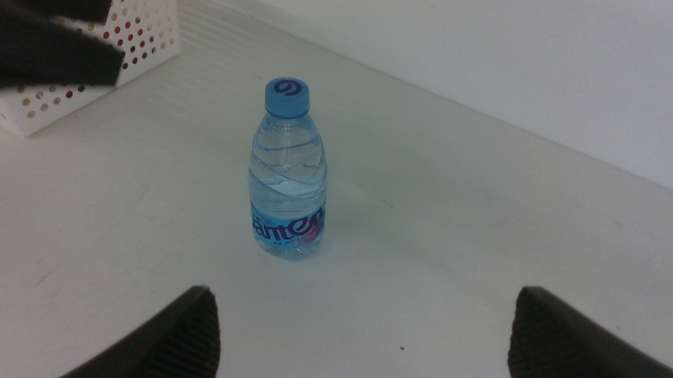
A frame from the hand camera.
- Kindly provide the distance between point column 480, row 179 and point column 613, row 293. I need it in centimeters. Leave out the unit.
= 16.9
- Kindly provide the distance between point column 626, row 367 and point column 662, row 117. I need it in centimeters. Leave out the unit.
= 52.5
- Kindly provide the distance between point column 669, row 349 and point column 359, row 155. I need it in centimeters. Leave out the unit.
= 33.9
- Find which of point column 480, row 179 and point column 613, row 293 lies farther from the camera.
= point column 480, row 179
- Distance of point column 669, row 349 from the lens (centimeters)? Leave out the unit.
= 40.5
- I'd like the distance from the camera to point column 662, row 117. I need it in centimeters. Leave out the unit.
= 50.7
